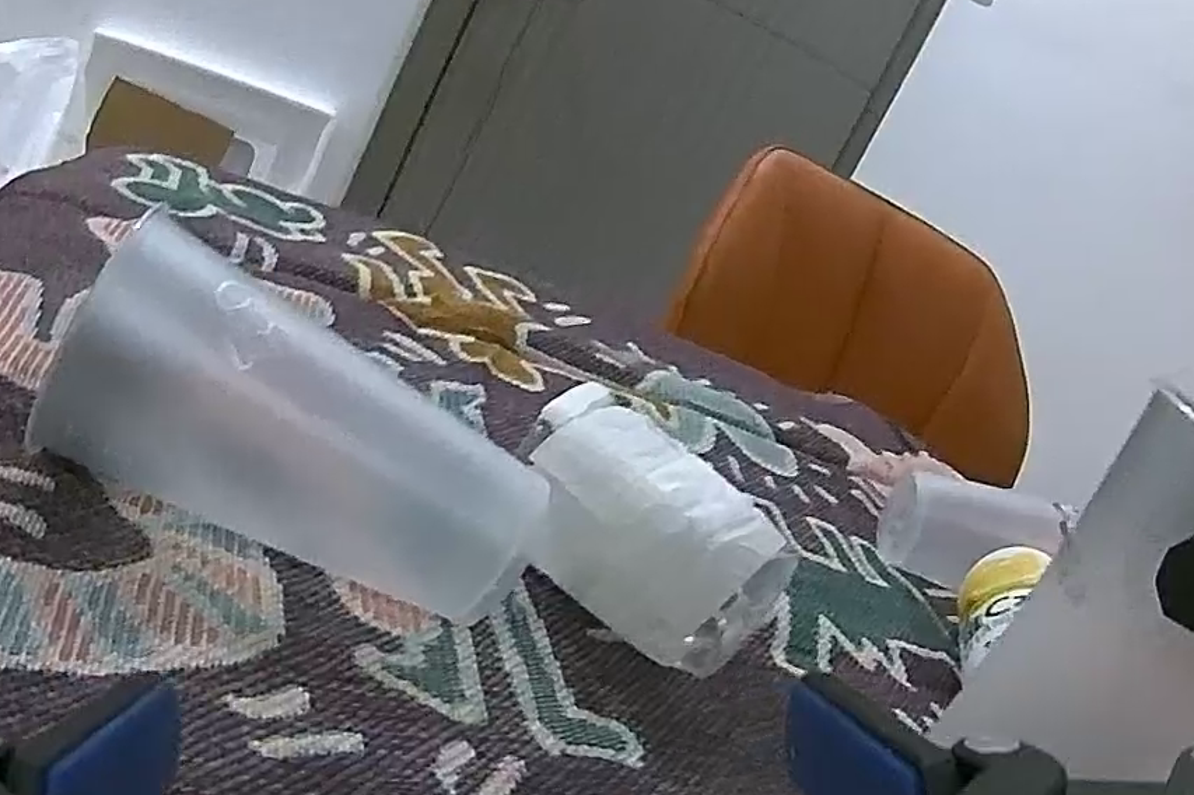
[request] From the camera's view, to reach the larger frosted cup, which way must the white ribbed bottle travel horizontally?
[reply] left
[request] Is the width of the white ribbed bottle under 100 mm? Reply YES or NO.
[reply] YES
